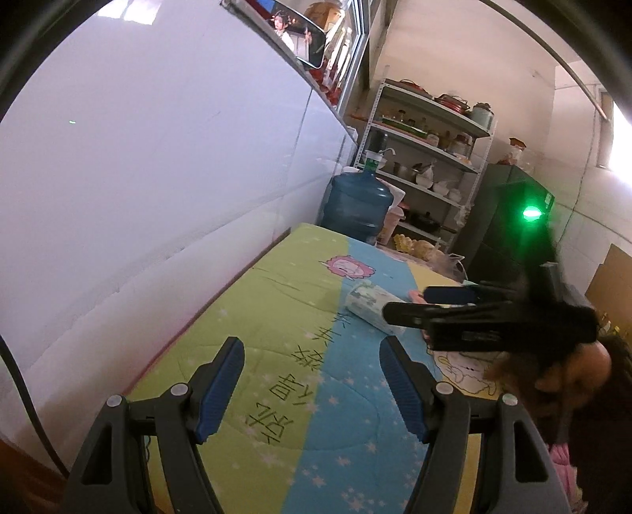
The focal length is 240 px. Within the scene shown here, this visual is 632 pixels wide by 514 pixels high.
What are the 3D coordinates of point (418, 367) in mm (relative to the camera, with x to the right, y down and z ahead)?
(41, 36, 85)

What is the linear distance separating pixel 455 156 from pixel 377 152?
1274 mm

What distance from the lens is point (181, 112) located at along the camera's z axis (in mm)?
105

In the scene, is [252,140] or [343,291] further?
[343,291]

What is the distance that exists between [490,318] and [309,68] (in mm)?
345

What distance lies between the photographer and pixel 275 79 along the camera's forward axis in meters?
0.186

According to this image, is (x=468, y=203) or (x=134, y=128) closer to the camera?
(x=134, y=128)

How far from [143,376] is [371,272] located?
13.33 inches

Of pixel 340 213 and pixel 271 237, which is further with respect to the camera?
pixel 340 213

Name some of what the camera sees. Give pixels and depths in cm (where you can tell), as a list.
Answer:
- blue water jug [355,201]
- white wall [157,177]: 11.3 cm
- dark green cabinet [514,220]

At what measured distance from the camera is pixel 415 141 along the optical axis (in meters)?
1.529

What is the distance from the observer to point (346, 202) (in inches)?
35.63

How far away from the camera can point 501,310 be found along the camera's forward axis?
0.115 metres

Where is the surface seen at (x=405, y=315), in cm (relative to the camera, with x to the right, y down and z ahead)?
(6.7, 2.9, 16.7)

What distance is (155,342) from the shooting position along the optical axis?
0.158 metres

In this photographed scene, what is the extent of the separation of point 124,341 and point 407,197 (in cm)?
218.7

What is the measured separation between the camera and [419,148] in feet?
5.581

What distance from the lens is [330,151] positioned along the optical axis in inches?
26.55
